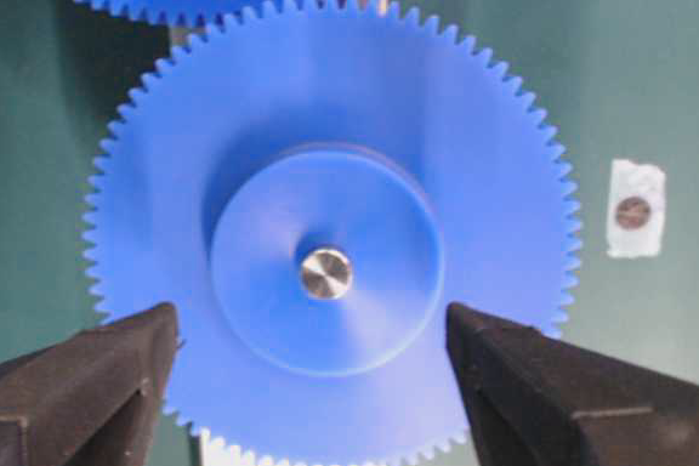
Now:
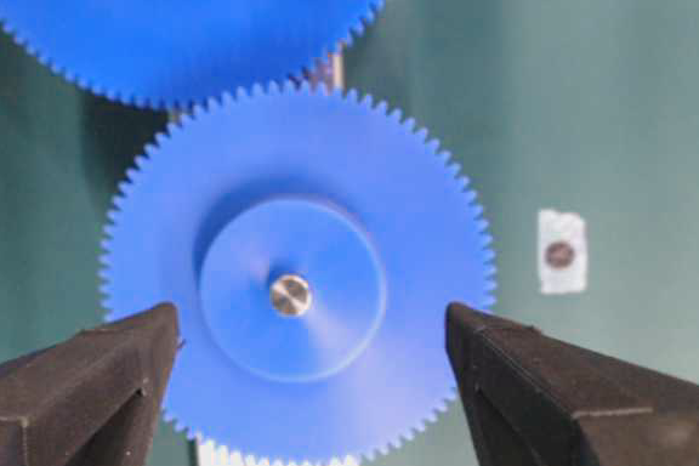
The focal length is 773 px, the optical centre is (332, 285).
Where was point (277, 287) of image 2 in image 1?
[310, 263]
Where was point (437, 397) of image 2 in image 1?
hidden
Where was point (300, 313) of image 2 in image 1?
[338, 296]
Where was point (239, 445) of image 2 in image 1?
[255, 446]
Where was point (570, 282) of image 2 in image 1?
[644, 244]
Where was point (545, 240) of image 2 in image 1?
[617, 196]
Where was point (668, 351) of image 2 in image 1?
out of view
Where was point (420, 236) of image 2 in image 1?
[489, 199]
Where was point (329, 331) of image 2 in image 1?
[372, 317]
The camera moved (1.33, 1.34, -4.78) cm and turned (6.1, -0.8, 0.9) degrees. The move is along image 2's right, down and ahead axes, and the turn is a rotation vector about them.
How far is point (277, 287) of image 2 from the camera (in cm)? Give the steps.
In image 1: (310, 263)
Lens distortion: small
Corrected for the turn = (310, 263) rotated by (-6.1, 0.8, -0.9) degrees = (321, 346)
Shift in y = 346 − 287 = 59 px
Pixels from centre = 346 − 285 = 61 px
Depth = (focal length × move down − pixels from centre × move ahead) / shift = (773 × 1.34 − 61 × (-4.78)) / 59 = (1035.82 − (-291.58)) / 59 = 1327.4 / 59 = 22.5 cm
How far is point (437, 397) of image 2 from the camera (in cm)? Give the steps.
In image 1: hidden, so can't triangulate
Estimated depth ≈ 24.1 cm
